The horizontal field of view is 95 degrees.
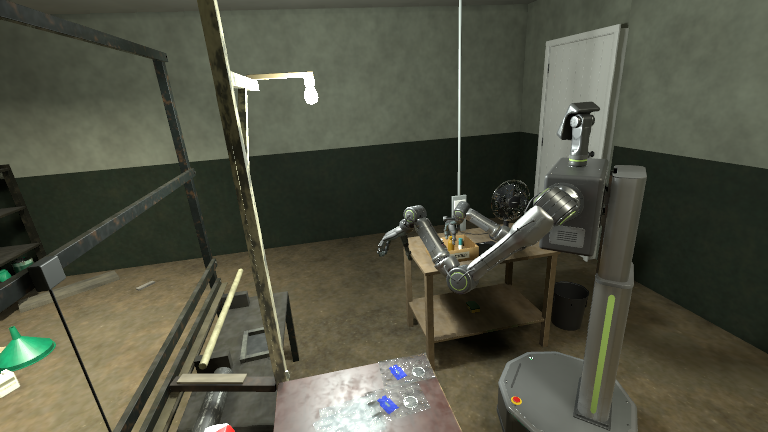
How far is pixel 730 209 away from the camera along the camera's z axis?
7.431ft

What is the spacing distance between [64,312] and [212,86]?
246.4 cm

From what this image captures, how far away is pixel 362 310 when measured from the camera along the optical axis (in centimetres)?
287.3

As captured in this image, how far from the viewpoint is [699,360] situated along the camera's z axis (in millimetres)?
2151

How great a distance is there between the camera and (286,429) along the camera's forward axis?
3.547ft

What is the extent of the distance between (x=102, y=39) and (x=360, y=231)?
11.076 ft

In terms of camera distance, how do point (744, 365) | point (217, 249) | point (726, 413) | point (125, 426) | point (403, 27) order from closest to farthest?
point (125, 426)
point (726, 413)
point (744, 365)
point (403, 27)
point (217, 249)

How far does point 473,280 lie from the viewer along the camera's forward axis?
4.369 ft

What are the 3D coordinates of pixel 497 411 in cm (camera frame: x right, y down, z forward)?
(58.1, 100.1, 181.0)

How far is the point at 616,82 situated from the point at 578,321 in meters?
1.98

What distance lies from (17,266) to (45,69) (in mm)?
1877

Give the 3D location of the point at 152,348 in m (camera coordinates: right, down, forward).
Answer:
(-1.692, 0.969, 2.583)

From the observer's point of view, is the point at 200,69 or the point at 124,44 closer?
the point at 124,44

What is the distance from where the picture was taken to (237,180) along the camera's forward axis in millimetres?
1032

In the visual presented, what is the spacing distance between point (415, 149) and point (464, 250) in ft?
7.83

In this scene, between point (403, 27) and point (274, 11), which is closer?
point (274, 11)

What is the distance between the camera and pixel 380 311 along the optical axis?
2844 mm

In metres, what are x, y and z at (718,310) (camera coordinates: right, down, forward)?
(2.283, 0.645, 2.411)

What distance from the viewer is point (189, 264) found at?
3918mm

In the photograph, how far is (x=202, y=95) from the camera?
3573 mm

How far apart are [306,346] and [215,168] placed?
7.608 feet

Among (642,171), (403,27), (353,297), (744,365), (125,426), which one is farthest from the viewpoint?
(403,27)

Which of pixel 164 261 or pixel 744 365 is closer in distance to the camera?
pixel 744 365
